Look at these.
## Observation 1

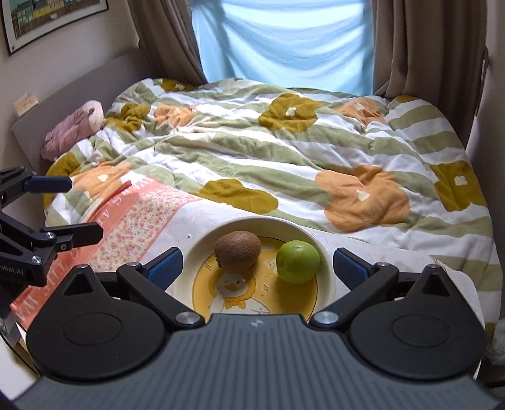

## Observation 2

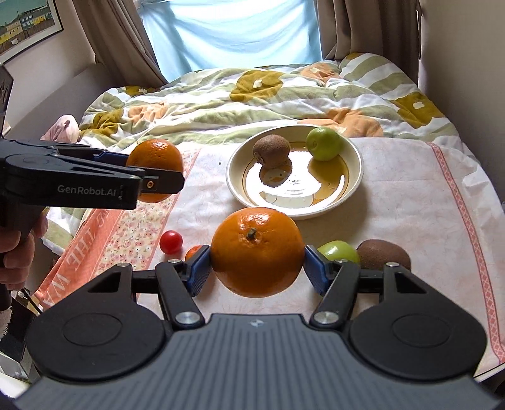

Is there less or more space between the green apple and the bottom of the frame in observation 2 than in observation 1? more
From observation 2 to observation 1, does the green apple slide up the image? no
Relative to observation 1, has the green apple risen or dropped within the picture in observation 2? risen
